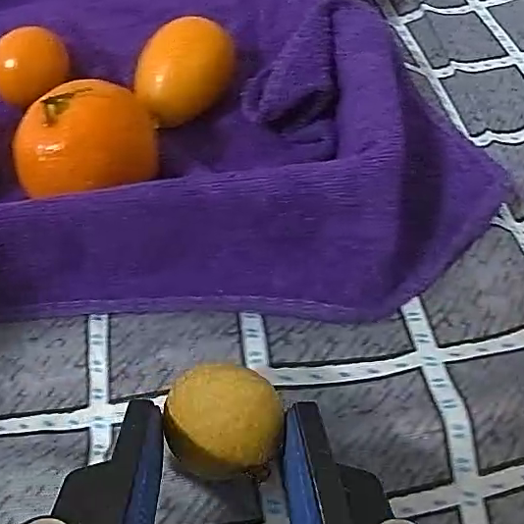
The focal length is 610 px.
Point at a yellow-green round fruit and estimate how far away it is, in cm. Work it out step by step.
Pixel: (224, 411)
Edges: (223, 362), (223, 478)
Span in pixels = 478 - 362 = 116 px
Physical span: about 2.3 cm
Distance = focal length * physical span / span in pixels = 610 * 2.3 / 116 = 12.1 cm
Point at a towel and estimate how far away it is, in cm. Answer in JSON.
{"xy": [322, 194], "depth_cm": 14.0}
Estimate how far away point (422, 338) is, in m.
0.145
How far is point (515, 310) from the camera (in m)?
0.144
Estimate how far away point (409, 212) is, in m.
0.148
